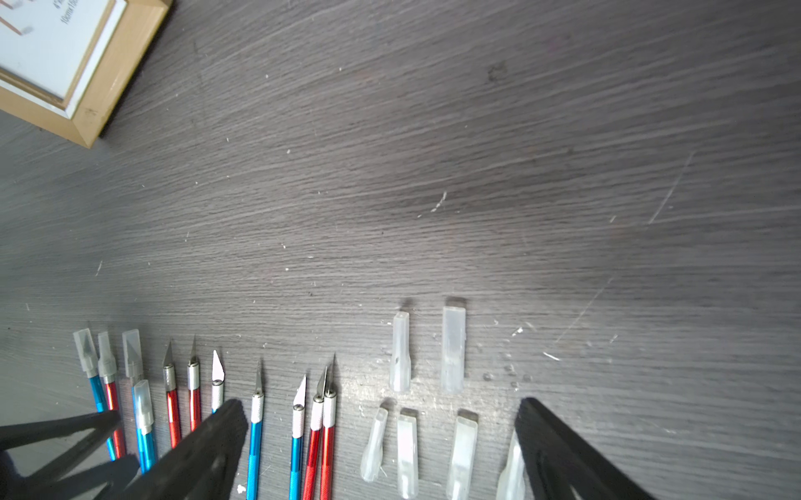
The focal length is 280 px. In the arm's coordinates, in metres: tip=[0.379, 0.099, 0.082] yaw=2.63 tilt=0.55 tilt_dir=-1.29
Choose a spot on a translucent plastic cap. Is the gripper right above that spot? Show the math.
Translucent plastic cap: at (454, 315)
Going straight down, the gripper lands at: (438, 337)
Offset right in the picture ≈ 0.009 m
Offset up in the picture ≈ 0.014 m
Picture right, in the arm's axes = (cos(yaw), sin(yaw)) = (cos(2.63), sin(2.63)) = (-0.872, 0.490)
Picture up, in the arm's axes = (-sin(yaw), cos(yaw)) = (-0.490, -0.872)
Move = offset right · picture right + offset up · picture up = 0.009 · (-0.872, 0.490) + 0.014 · (-0.490, -0.872) = (-0.015, -0.008) m
Target = tip + move = (0.379, 0.099) + (-0.015, -0.008) = (0.364, 0.091) m
Length of the move = √((-0.015)² + (-0.008)²) = 0.017 m
Lined up (within 0.02 m)? 0.017 < 0.02, so yes
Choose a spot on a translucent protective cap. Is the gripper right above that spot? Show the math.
Translucent protective cap: at (401, 361)
Going straight down, the gripper lands at: (438, 337)
Offset right in the picture ≈ -0.019 m
Offset up in the picture ≈ -0.014 m
Picture right, in the arm's axes = (cos(yaw), sin(yaw)) = (cos(2.63), sin(2.63)) = (-0.872, 0.490)
Picture up, in the arm's axes = (-sin(yaw), cos(yaw)) = (-0.490, -0.872)
Move = offset right · picture right + offset up · picture up = -0.019 · (-0.872, 0.490) + (-0.014) · (-0.490, -0.872) = (0.023, 0.003) m
Target = tip + move = (0.379, 0.099) + (0.023, 0.003) = (0.402, 0.102) m
Length of the move = √(0.023² + 0.003²) = 0.023 m
Lined up (within 0.02 m)? 0.023 ≥ 0.02, so no
